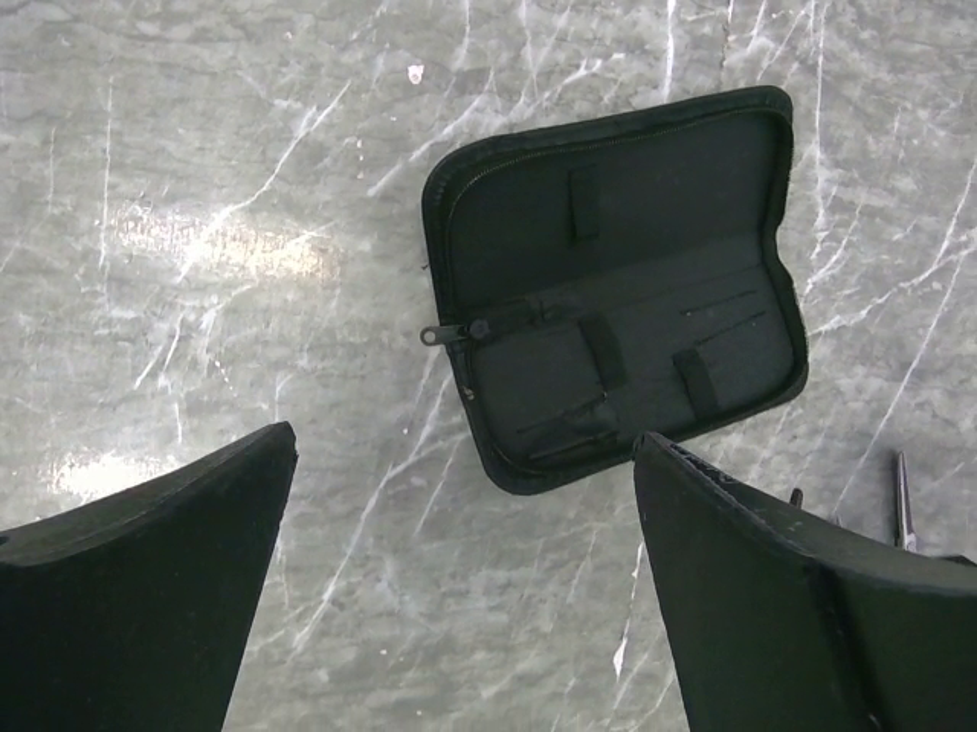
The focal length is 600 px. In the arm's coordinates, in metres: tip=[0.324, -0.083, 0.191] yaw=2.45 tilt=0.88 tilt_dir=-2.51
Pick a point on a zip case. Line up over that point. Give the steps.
Zip case: pixel (615, 296)
Spot straight below the gripper: (381, 389)
Offset right in the picture: about 0.134 m
Offset up in the picture: about 0.053 m
Picture right, in the arm's axes = (cos(yaw), sin(yaw)) = (cos(2.45), sin(2.45)) = (-0.770, 0.638)
Picture up, in the arm's axes = (-sin(yaw), cos(yaw)) = (-0.638, -0.770)
Move = offset right * picture right + offset up * picture up = 0.134 * (-0.770, 0.638) + 0.053 * (-0.638, -0.770) = (-0.137, 0.045) m
Goal = tip + move = (0.324, -0.083) + (-0.137, 0.045) = (0.187, -0.038) m
Length of the move = sqrt((-0.137)^2 + 0.045^2) = 0.144 m
Already lined up (within 0.02 m)? 0.144 >= 0.02, so no
